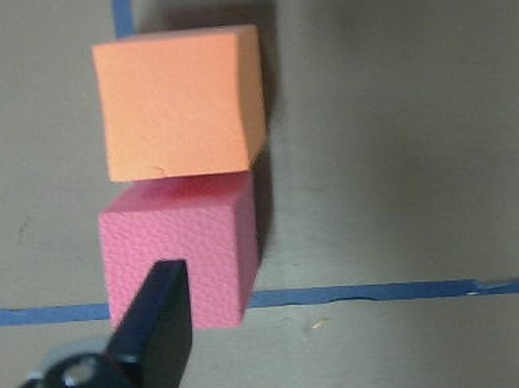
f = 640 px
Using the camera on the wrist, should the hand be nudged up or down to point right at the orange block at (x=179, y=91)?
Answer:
Up.
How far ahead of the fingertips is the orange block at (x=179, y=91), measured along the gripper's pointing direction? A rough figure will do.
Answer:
Approximately 120 millimeters.
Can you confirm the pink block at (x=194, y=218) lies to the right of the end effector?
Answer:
No.
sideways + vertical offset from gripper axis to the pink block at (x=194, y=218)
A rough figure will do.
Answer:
76 millimeters to the left; 30 millimeters down.
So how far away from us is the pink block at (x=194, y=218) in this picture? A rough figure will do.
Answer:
Approximately 283 millimeters.
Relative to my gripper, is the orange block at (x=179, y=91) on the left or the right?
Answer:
Left.
